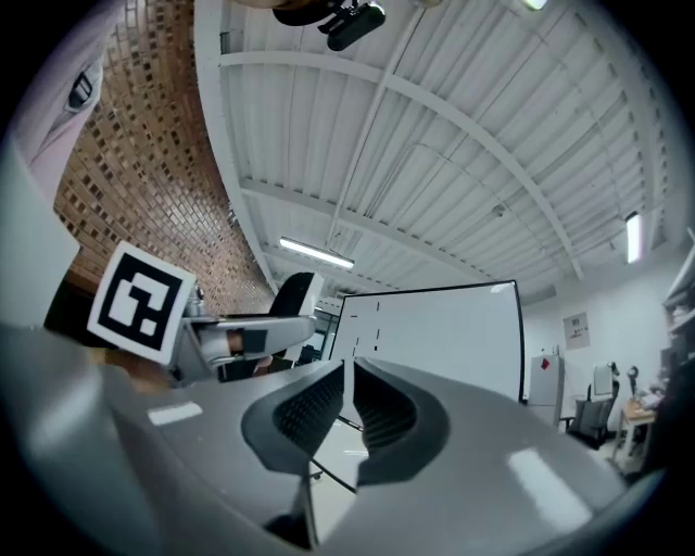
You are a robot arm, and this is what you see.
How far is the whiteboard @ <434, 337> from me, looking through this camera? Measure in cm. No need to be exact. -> Estimated at 80 cm.
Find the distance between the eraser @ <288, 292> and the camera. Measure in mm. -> It's about 198 mm away.
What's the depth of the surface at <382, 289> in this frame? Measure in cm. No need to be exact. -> It's about 382 cm away.
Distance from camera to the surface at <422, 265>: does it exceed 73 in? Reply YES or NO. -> YES
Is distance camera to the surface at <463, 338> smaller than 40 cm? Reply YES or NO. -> NO
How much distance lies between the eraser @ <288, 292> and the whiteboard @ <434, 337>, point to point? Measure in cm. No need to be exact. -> Around 85 cm.
